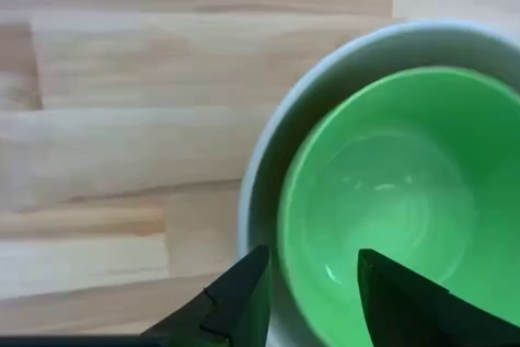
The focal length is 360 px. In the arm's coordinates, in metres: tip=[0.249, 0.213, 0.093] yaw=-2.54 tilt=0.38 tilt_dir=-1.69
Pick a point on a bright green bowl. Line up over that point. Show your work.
Bright green bowl: at (424, 208)
Spot straight below the gripper: (260, 225)
Gap right in the image ≈ 0.080 m
Gap up in the image ≈ 0.011 m
Image right, in the arm's axes = (cos(yaw), sin(yaw)) = (cos(-2.54), sin(-2.54)) = (-0.824, -0.566)
Image up, in the arm's axes = (-sin(yaw), cos(yaw)) = (0.566, -0.824)
Move = gap right × image right + gap up × image up = 0.080 × (-0.824, -0.566) + 0.011 × (0.566, -0.824) = (-0.060, -0.054) m
New position = tip + move = (0.249, 0.213) + (-0.060, -0.054) = (0.189, 0.159) m
Distance to move = √((-0.060)² + (-0.054)²) = 0.081 m
Already lined up (within 0.02 m)? 0.081 ≥ 0.02, so no
